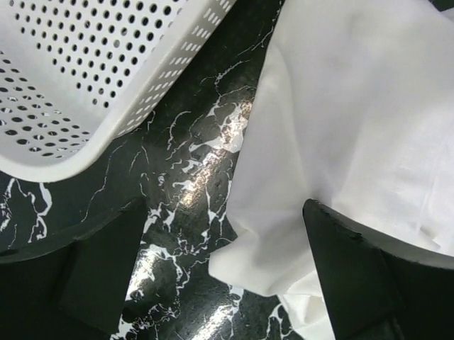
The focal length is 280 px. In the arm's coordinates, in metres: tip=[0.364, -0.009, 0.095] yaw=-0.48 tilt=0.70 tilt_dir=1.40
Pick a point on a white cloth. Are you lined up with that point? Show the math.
White cloth: pixel (350, 129)
Spot straight below the gripper: (251, 176)
Gap right in the picture ≈ 0.067 m
Gap up in the picture ≈ 0.042 m
Picture right, in the arm's axes = (cos(yaw), sin(yaw)) = (cos(-0.48), sin(-0.48)) = (0.887, -0.462)
Picture up, in the arm's axes = (-sin(yaw), cos(yaw)) = (0.462, 0.887)
Move = gap right × picture right + gap up × picture up = 0.067 × (0.887, -0.462) + 0.042 × (0.462, 0.887) = (0.079, 0.006) m
New position = tip + move = (0.364, -0.009) + (0.079, 0.006) = (0.443, -0.003) m
Length of the move = √(0.079² + 0.006²) = 0.079 m
Lined up (within 0.02 m)? 0.079 ≥ 0.02, so no
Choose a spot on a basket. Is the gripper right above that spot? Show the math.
Basket: pixel (87, 66)
Spot straight below the gripper: (251, 176)
Gap right in the picture ≈ -0.148 m
Gap up in the picture ≈ 0.091 m
Picture right, in the arm's axes = (cos(yaw), sin(yaw)) = (cos(-0.48), sin(-0.48)) = (0.887, -0.462)
Picture up, in the arm's axes = (-sin(yaw), cos(yaw)) = (0.462, 0.887)
Move = gap right × picture right + gap up × picture up = -0.148 × (0.887, -0.462) + 0.091 × (0.462, 0.887) = (-0.089, 0.149) m
New position = tip + move = (0.364, -0.009) + (-0.089, 0.149) = (0.275, 0.140) m
Length of the move = √((-0.089)² + 0.149²) = 0.174 m
Lined up (within 0.02 m)? 0.174 ≥ 0.02, so no
